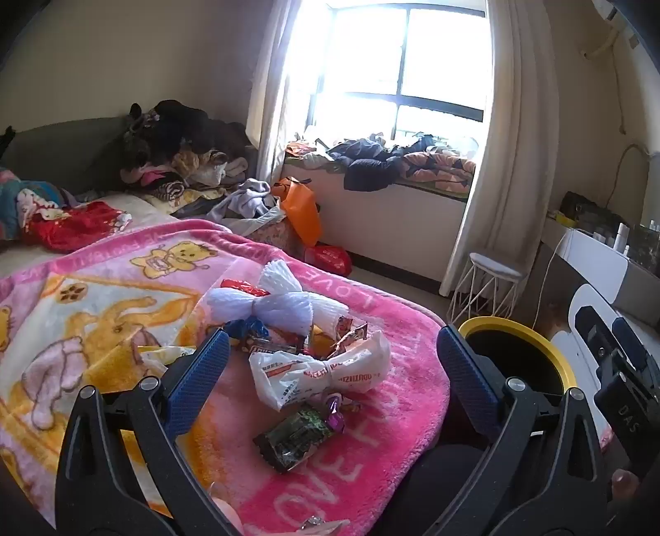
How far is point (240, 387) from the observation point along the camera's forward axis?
0.823 ft

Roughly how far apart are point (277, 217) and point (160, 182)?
848mm

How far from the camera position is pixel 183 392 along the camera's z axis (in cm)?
6.7

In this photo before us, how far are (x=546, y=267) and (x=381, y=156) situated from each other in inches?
49.63

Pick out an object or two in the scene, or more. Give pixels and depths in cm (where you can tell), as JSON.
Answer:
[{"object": "pink blanket", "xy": [383, 412], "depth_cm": 25.6}, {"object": "dark green wrapper", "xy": [294, 437], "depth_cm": 19.5}, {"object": "window seat", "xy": [396, 164]}, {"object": "purple candy wrapper", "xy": [335, 414], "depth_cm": 20.8}, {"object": "red bag", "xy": [330, 257], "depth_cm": 165.2}, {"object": "orange bag", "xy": [301, 205], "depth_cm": 157.9}]

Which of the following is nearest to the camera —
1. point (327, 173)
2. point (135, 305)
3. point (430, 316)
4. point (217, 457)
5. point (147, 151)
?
point (217, 457)

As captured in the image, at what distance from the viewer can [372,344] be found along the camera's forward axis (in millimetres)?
266

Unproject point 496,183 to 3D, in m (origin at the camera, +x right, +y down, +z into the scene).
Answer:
(0.898, -0.426, 1.116)

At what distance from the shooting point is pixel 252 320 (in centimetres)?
32.2

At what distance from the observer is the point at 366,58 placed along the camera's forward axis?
1925 mm

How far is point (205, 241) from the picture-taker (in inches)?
25.66

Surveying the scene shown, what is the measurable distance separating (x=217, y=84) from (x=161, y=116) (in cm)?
120.6

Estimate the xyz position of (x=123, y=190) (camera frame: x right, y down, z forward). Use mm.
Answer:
(-1494, -518, 1328)

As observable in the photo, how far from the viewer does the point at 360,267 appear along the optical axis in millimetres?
1837

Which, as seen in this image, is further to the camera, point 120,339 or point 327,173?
point 327,173

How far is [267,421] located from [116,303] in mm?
350

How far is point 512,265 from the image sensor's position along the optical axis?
106.0cm

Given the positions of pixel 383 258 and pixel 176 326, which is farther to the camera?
pixel 383 258
